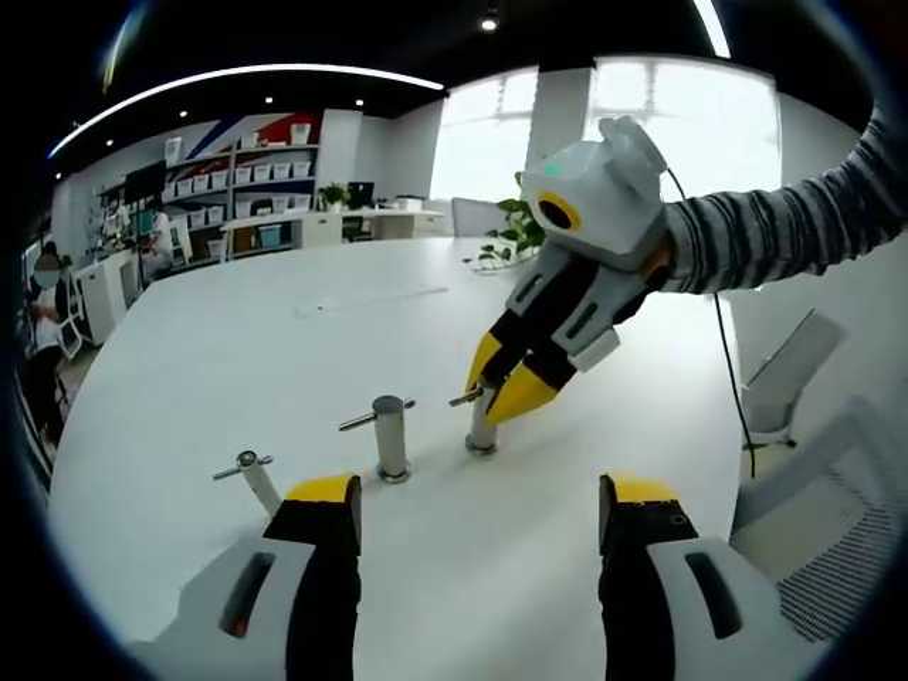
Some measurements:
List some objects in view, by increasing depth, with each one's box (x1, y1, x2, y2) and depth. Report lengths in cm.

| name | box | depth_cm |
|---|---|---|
| green potted plant | [477, 172, 545, 265] | 77.6 |
| green potted plant | [318, 183, 350, 211] | 268.9 |
| black monitor | [348, 182, 375, 210] | 318.8 |
| white storage bin | [234, 200, 253, 218] | 321.4 |
| white storage bin | [291, 123, 311, 146] | 334.6 |
| white storage bin | [272, 196, 291, 214] | 362.0 |

